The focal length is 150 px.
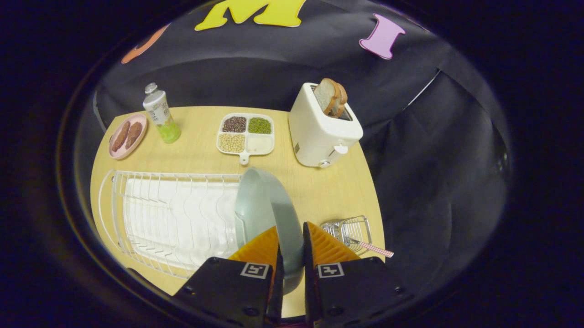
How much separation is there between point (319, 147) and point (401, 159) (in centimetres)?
62.7

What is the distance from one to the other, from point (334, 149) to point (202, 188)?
0.34 m

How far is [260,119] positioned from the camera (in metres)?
0.47

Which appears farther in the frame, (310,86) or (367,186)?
(367,186)

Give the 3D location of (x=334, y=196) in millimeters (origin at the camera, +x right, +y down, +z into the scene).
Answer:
(111, 97, 413)

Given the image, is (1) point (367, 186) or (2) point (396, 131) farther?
(2) point (396, 131)

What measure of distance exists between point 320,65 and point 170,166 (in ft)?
2.03

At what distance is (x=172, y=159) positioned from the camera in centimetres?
30.6

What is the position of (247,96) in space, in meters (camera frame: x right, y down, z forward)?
(-0.196, -0.326, 0.502)

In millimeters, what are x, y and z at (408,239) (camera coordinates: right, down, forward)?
(605, 447, 514)

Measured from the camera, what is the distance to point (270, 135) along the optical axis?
446mm

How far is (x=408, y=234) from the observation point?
527mm

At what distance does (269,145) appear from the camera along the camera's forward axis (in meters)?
0.43

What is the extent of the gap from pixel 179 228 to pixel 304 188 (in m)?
0.35

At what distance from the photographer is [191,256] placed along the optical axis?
7.71 inches

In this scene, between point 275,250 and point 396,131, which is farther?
point 396,131

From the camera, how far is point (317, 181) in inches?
16.68

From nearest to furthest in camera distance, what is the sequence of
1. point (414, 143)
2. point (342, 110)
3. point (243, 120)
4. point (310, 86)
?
point (342, 110), point (310, 86), point (243, 120), point (414, 143)

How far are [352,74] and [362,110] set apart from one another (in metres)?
0.25

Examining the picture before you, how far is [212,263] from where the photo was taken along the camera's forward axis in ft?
0.19

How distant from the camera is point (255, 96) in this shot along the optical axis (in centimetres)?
50.8

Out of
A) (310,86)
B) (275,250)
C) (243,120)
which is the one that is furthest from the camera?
(243,120)

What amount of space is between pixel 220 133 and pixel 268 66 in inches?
12.45
